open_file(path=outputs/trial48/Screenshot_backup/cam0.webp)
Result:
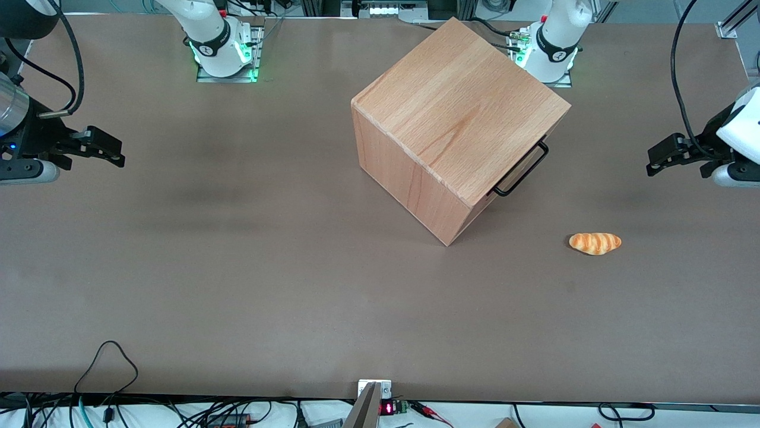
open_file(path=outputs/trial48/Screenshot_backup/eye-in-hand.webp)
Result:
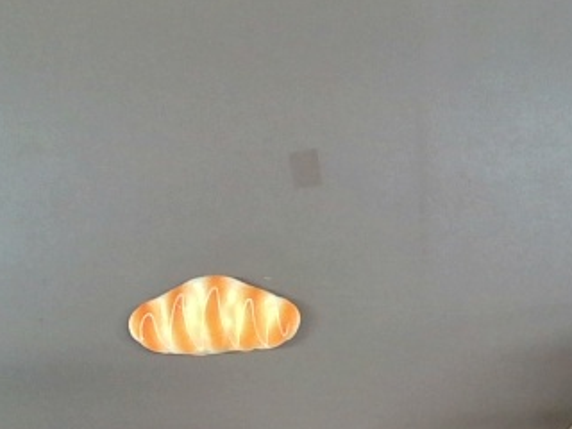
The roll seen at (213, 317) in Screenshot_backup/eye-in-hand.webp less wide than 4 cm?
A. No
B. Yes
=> A.
